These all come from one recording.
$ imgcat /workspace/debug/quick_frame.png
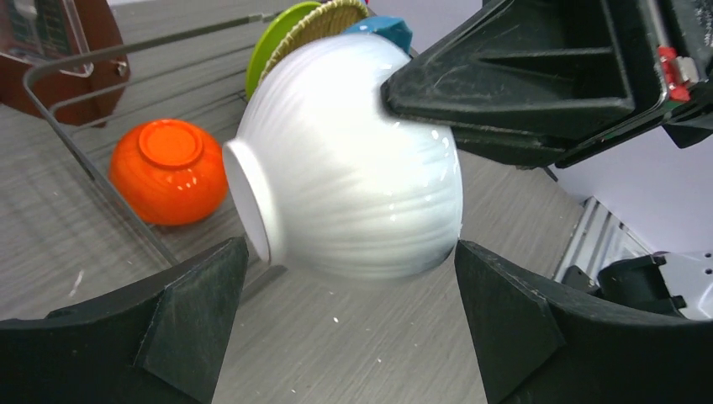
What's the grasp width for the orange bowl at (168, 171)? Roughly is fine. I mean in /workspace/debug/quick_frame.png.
About 10 cm.
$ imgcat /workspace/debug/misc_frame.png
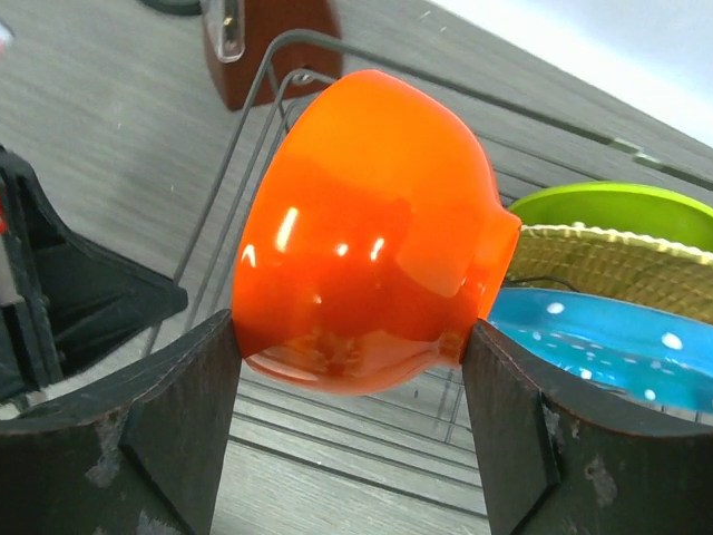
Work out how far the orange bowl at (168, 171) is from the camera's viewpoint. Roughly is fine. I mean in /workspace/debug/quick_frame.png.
The depth is 33 cm.
